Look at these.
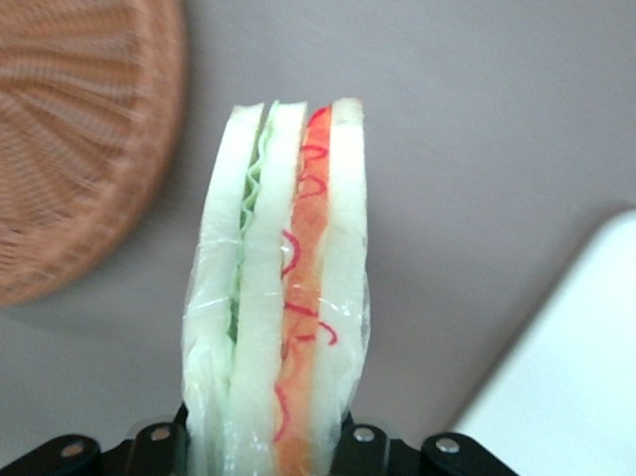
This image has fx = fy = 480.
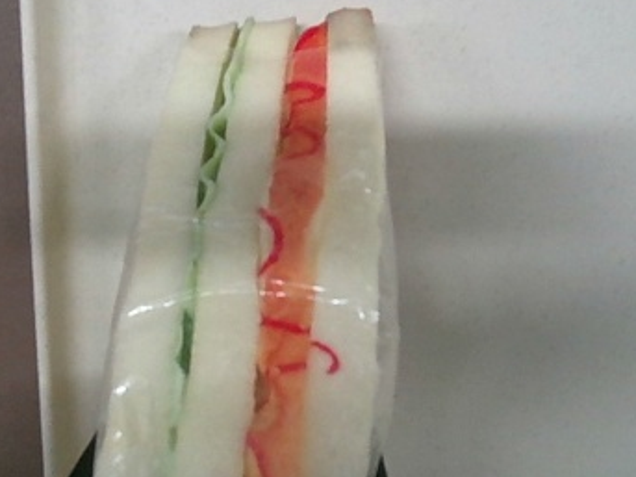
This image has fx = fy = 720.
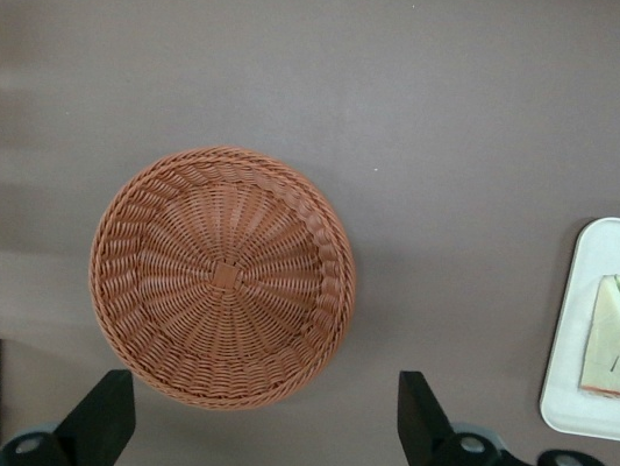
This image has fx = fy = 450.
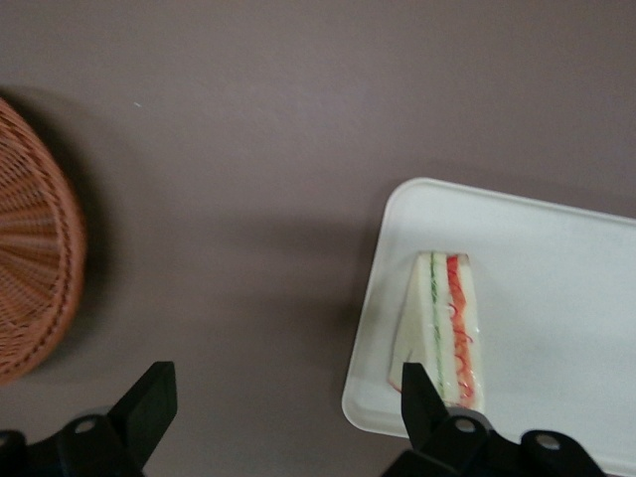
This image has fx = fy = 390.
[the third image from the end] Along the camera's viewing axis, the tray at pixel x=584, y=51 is 0.19 metres out.
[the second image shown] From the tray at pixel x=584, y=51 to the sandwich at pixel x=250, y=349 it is 0.12 metres.
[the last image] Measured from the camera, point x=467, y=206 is 0.36 metres away.
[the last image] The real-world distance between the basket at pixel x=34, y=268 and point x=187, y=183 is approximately 0.17 metres.
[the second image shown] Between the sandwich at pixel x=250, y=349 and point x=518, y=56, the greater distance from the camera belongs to point x=518, y=56.
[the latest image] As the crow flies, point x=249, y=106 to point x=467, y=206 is 0.22 metres.
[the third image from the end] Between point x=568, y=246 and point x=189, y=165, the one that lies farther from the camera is point x=568, y=246.
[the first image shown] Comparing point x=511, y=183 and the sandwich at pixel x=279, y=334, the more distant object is point x=511, y=183.
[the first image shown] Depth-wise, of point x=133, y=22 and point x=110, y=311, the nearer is point x=133, y=22.
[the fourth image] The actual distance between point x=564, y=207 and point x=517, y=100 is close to 0.11 metres.
